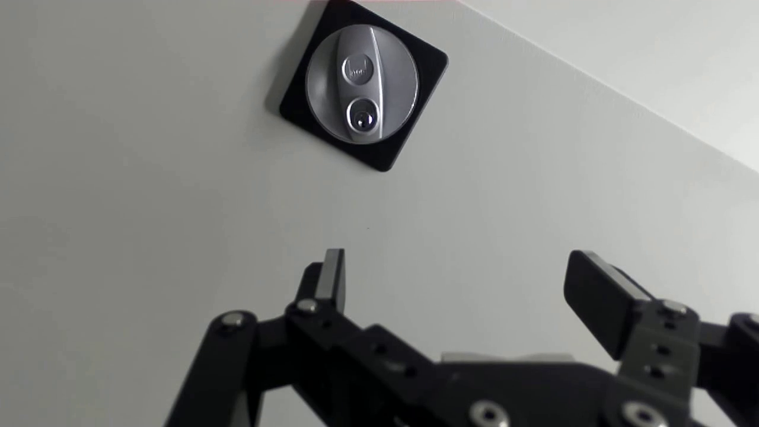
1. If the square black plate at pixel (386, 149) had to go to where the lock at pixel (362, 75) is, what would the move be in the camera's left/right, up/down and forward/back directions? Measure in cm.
1.7 to the left, 4.8 up, 1.8 back
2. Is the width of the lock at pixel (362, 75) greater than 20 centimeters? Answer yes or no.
No
